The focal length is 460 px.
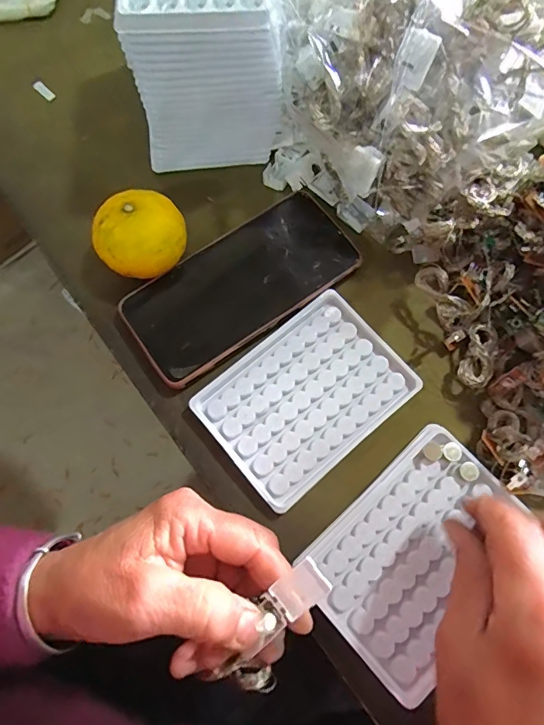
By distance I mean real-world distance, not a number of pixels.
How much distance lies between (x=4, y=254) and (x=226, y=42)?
44.17 inches

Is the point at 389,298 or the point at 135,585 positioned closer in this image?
the point at 135,585

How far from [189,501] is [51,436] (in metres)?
0.92

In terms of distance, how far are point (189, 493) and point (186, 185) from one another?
0.25m

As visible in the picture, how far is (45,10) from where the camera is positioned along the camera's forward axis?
16.27 inches

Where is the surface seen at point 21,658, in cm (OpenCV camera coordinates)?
(-13.4, 15.8, 24.4)

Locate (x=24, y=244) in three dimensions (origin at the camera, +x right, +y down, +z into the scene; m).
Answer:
(-0.638, -0.305, 1.177)

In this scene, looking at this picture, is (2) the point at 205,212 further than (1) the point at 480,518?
Yes

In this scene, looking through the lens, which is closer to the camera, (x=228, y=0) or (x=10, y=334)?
(x=228, y=0)

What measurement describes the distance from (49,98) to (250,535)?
0.40 metres

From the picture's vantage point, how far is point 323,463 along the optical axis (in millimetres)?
297

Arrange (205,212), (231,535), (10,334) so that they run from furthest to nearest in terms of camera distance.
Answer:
1. (10,334)
2. (205,212)
3. (231,535)

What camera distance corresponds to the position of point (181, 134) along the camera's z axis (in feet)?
1.10

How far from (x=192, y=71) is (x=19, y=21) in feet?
0.81

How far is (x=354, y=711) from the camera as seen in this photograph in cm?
34.4

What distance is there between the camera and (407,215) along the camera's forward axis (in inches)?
12.70

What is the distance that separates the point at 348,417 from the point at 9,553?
21.2cm

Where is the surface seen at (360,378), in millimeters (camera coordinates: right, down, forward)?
(61, 11, 313)

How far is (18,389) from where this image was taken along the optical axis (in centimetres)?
112.0

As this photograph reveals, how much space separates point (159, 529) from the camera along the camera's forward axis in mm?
231

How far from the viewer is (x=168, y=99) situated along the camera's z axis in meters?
0.30

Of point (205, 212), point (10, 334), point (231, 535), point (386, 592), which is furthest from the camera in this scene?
point (10, 334)

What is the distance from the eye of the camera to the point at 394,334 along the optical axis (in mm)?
330
